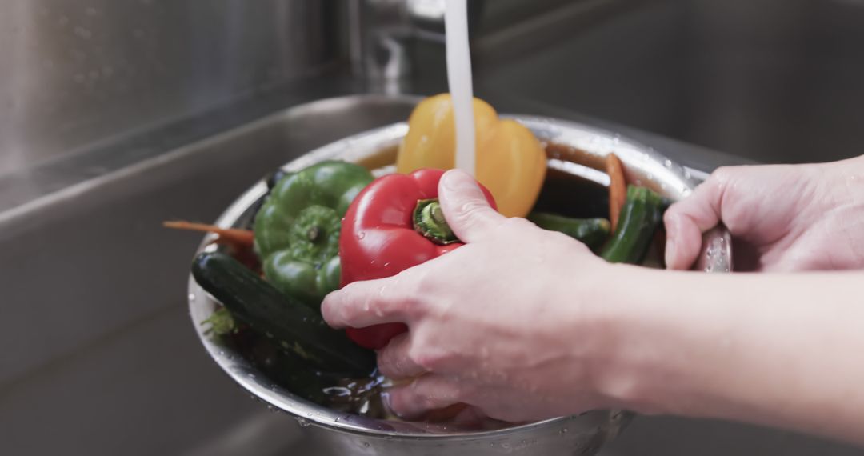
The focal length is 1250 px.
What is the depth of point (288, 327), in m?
0.665
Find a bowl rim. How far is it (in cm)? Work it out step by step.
Location: (354, 153)
Edges: (226, 370), (645, 146)
Span in pixels = sqrt((645 - 226)**2 + (370 - 146)**2) = 475 px
Physical span ~ 28.2 cm
Depth = focal length * physical span / span in pixels = 1250 * 28.2 / 475 = 74.2 cm
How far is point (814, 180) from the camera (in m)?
0.686
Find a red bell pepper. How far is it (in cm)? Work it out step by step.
Location: (394, 237)
Edges: (351, 338), (422, 170)
Span in pixels = sqrt((422 - 351)**2 + (338 - 170)**2) = 182 px
Physical span ~ 9.5 cm
Depth = focal length * physical span / span in pixels = 1250 * 9.5 / 182 = 65.2 cm
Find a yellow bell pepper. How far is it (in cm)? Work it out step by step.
Location: (494, 152)
Edges: (408, 121), (542, 180)
Span in pixels = sqrt((542 - 408)**2 + (180 - 121)**2) = 146 px
Physical span ~ 8.8 cm
Depth = focal length * physical span / span in pixels = 1250 * 8.8 / 146 = 75.3 cm
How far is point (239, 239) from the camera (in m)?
0.734
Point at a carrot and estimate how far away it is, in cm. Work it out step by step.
Location: (222, 232)
Edges: (163, 222), (254, 240)
Span in pixels = sqrt((254 - 163)**2 + (240 - 222)**2) = 93 px
Physical span ~ 5.4 cm
Depth = focal length * physical span / span in pixels = 1250 * 5.4 / 93 = 72.6 cm
